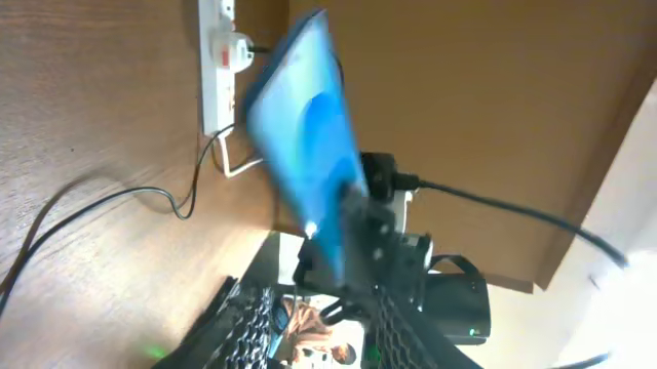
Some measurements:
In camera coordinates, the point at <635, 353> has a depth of 94.0 inches.
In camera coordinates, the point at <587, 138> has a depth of 29.6 inches.
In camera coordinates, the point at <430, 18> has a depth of 28.3 inches.
